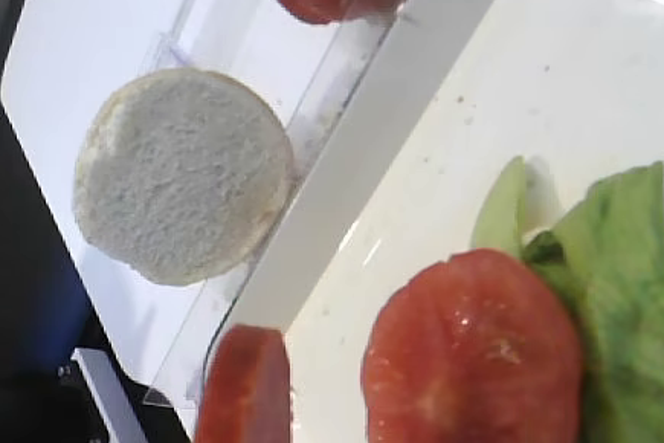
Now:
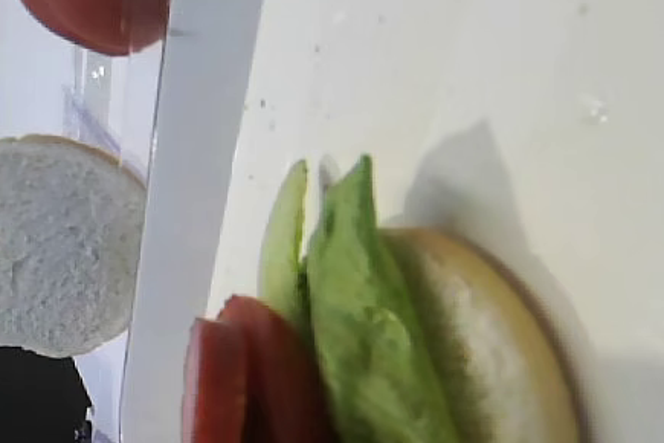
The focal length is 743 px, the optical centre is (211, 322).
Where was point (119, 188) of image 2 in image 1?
[272, 141]
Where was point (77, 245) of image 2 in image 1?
[215, 183]
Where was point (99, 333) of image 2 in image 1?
[202, 270]
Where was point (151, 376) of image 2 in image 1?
[256, 318]
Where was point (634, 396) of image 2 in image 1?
out of view
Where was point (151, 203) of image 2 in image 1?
[322, 162]
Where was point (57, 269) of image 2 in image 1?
[190, 201]
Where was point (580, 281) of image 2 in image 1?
out of view
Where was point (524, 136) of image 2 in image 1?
out of view
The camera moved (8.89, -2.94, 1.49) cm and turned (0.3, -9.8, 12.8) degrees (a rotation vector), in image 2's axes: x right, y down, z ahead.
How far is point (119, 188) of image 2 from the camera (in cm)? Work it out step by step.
Same point in image 1: (272, 141)
Lens distortion: small
Without the rotation = (272, 141) rotated by (-0.3, 9.8, -12.8) degrees = (359, 117)
Disparity in x = 359 - 119 = 240 px
Pixels from centre = 359 - 211 = 148 px
Depth = (focal length × move right - pixels from centre × move ahead) / disparity = (743 × 8.89 - 148 × 1.49) / 240 = (6605.27 - 220.52) / 240 = 6384.75 / 240 = 26.6 cm
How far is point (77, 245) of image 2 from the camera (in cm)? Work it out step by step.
Same point in image 1: (215, 183)
Lens distortion: small
Without the rotation = (215, 183) rotated by (-0.3, 9.8, -12.8) degrees = (311, 174)
Disparity in x = 311 - 77 = 234 px
Pixels from centre = 311 - 211 = 100 px
Depth = (focal length × move right - pixels from centre × move ahead) / disparity = (743 × 8.89 - 100 × 1.49) / 234 = (6605.27 - 149) / 234 = 6456.27 / 234 = 27.6 cm
